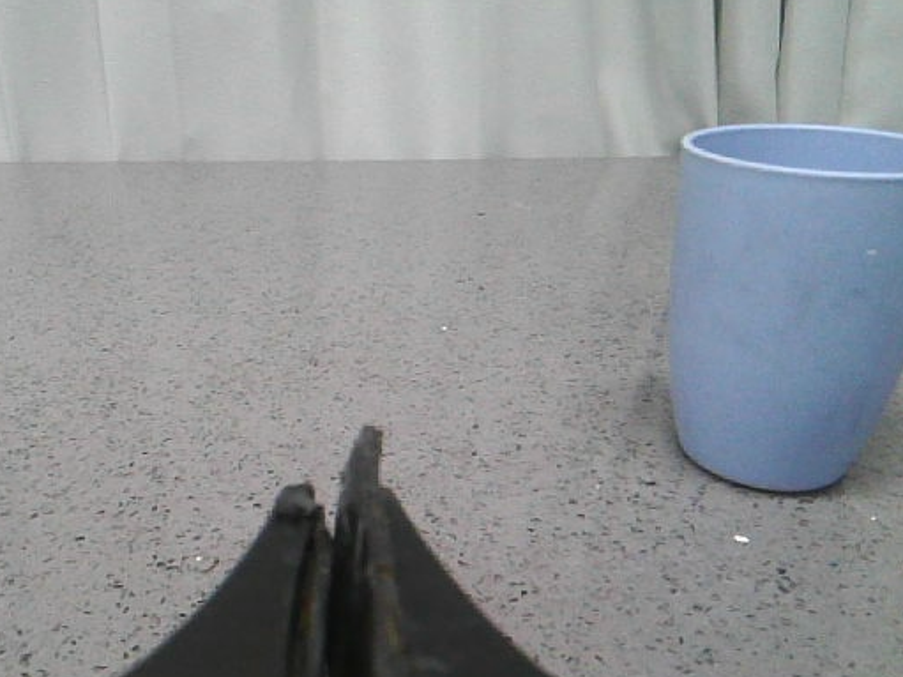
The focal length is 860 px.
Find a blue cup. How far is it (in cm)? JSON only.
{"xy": [787, 304], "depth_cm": 24.7}
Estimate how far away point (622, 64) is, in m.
0.74
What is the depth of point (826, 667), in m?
0.21
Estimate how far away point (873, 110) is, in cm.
75.0
